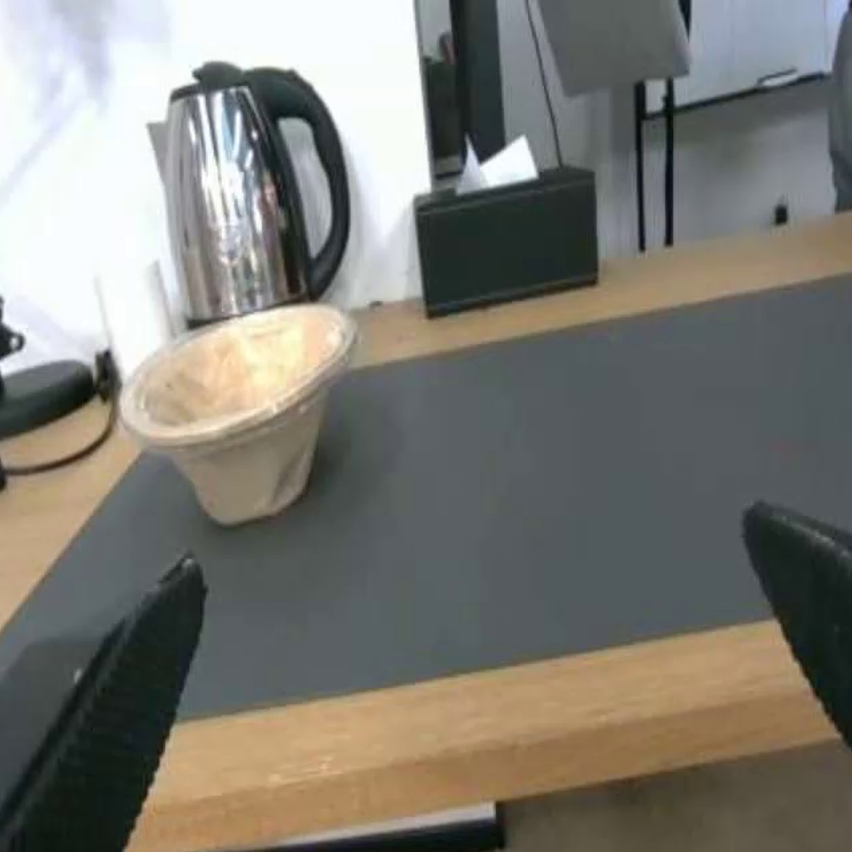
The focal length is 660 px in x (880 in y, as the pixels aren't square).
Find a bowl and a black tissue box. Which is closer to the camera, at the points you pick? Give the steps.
Bowl: at (242, 421), depth ≈ 33.3 cm
Black tissue box: at (507, 243), depth ≈ 71.9 cm
Depths: 33.3 < 71.9
Answer: bowl
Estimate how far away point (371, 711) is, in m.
0.246
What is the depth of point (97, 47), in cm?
75.8
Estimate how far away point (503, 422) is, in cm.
45.2
